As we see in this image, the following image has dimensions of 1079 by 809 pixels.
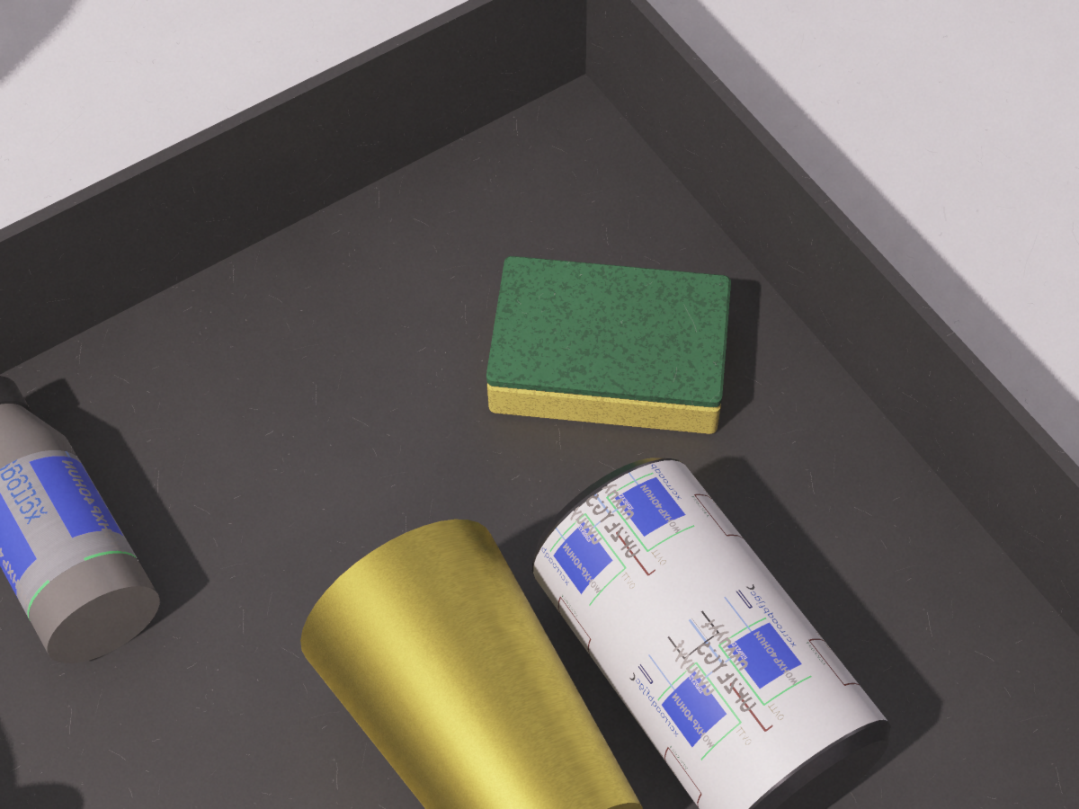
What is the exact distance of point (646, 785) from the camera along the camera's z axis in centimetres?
58.3

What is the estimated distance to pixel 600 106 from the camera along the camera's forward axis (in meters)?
0.734

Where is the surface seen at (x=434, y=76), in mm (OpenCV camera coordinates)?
(-42, -133, 685)

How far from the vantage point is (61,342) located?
67.7cm

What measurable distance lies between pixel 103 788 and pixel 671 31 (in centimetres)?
35.2

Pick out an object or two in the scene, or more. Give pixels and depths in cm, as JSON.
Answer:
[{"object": "can", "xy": [706, 644], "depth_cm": 53.9}]

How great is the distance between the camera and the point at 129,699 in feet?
1.971

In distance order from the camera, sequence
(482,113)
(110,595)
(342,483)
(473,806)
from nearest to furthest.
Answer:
(473,806) < (110,595) < (342,483) < (482,113)

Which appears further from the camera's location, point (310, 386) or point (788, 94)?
point (788, 94)

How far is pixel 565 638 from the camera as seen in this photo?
610mm

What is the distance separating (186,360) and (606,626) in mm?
218

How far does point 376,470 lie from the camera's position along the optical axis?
2.119 ft

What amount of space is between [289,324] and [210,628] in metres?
0.133

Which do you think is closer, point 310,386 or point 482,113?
point 310,386

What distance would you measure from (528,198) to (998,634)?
260 mm

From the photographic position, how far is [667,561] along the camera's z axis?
55.3 centimetres

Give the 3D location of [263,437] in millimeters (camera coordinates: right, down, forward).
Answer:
(-107, 13, 654)

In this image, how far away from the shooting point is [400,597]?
0.539 metres
